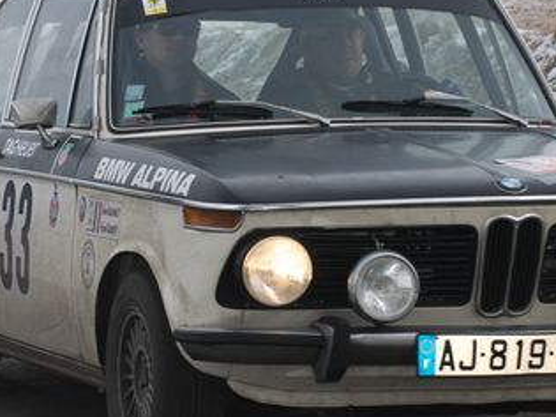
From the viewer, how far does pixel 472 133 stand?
6.59 m

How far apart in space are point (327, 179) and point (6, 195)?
182cm

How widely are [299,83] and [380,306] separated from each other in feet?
4.88

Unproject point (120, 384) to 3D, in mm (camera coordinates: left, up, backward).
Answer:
(444, -497, -6014)

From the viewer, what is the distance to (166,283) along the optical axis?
5.65 meters

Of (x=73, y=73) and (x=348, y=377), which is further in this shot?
(x=73, y=73)

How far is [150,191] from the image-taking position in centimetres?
584

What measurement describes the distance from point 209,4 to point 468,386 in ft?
6.21

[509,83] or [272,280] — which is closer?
[272,280]

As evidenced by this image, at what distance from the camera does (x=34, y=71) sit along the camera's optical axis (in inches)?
297

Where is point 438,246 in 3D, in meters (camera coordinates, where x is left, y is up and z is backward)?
(-0.42, -0.10, -5.59)

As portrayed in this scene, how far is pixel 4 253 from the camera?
7.02 meters

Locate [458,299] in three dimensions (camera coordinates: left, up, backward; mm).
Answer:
(-473, -239, -5586)

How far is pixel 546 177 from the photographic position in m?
5.74

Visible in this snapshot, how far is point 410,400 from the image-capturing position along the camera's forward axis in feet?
18.3

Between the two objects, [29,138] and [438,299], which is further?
[29,138]

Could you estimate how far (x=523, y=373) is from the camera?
5.57 metres

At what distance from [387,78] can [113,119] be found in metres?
0.92

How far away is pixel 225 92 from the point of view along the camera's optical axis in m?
6.71

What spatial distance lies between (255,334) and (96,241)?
0.95 meters

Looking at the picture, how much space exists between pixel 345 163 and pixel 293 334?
1.96ft
